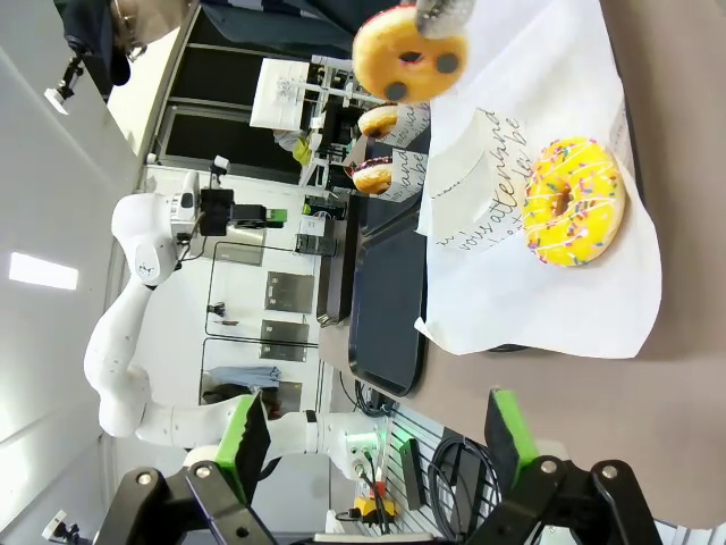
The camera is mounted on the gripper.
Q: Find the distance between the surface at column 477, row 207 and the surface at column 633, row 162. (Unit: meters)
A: Roughly 0.134 meters.
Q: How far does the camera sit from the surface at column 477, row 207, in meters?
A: Roughly 0.315 meters.
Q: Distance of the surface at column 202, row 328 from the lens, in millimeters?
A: Roughly 2458 millimeters.
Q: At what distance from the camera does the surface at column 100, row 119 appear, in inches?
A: Roughly 79.6 inches.
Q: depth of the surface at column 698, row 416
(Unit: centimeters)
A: Roughly 16.6 centimeters.
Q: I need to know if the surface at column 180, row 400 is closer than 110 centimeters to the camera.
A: No.
